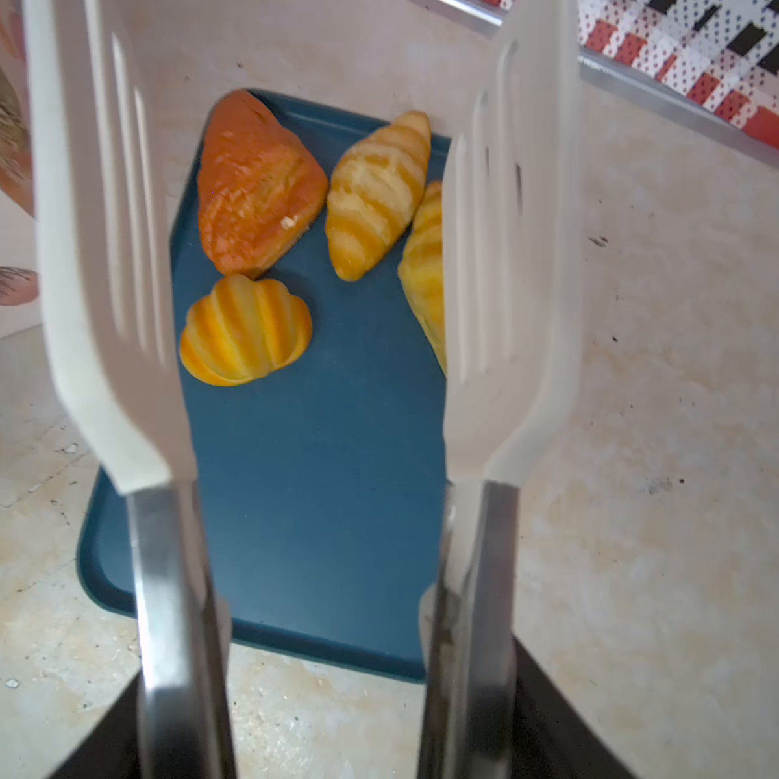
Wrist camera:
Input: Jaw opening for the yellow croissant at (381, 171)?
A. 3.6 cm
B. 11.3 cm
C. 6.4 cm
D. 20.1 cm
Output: C
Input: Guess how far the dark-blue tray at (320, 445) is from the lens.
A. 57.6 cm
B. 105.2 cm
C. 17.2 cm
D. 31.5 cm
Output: D
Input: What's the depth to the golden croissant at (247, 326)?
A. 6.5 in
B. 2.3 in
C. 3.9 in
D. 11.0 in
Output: D
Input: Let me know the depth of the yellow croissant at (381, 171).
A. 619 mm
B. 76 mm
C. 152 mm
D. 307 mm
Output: D
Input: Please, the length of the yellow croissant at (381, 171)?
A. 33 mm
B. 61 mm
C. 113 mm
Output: C
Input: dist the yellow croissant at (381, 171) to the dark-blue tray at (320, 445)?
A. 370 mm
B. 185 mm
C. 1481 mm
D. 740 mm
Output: B
